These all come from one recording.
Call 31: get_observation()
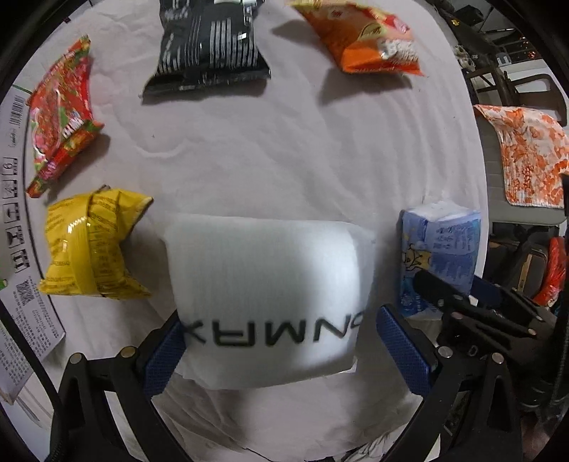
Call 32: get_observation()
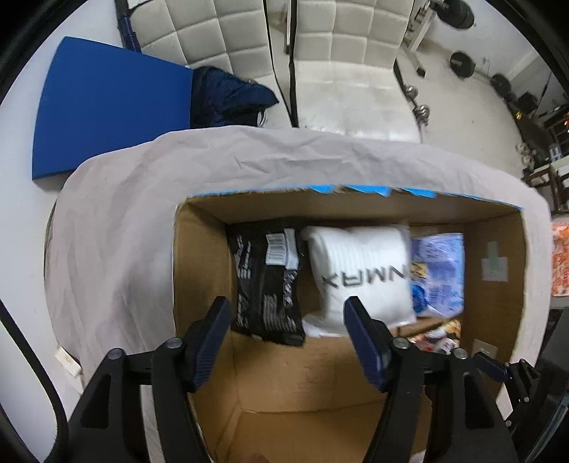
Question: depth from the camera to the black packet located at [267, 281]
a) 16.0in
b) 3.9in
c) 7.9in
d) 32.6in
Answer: c) 7.9in

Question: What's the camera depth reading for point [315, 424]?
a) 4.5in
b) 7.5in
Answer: b) 7.5in

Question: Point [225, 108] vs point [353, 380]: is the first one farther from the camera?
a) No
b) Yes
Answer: b) Yes

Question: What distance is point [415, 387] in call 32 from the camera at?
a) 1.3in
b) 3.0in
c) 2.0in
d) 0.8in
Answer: c) 2.0in

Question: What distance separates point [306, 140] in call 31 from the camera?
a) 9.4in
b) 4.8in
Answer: b) 4.8in

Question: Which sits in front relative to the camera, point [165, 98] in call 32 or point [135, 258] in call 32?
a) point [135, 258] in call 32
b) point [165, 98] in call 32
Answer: a) point [135, 258] in call 32

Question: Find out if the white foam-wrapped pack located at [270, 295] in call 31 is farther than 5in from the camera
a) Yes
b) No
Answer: b) No

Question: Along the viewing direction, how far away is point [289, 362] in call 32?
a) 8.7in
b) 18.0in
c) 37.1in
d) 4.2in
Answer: a) 8.7in

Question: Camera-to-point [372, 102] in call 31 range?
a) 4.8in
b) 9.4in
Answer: a) 4.8in

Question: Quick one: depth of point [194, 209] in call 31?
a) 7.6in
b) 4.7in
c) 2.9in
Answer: b) 4.7in

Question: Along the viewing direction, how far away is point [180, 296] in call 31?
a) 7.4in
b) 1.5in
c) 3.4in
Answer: c) 3.4in

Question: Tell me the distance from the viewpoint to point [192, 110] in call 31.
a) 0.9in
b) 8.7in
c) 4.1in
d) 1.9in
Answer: c) 4.1in

